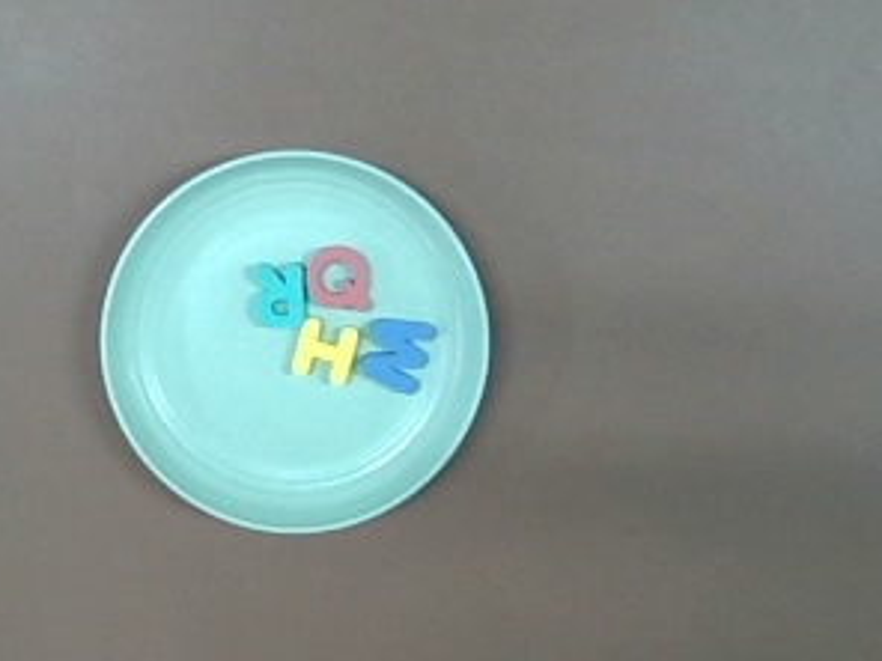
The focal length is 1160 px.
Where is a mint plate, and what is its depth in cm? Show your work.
Pixel: (189, 364)
Opposite edges: (99, 343), (490, 343)
Span in pixels = 490 - 99 = 391 px
Actual span ≈ 20.0 cm
Depth = focal length · actual span / span in pixels = 1160 · 20.0 / 391 = 59.3 cm
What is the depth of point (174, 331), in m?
0.61
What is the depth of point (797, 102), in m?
0.59
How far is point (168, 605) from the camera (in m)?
0.65
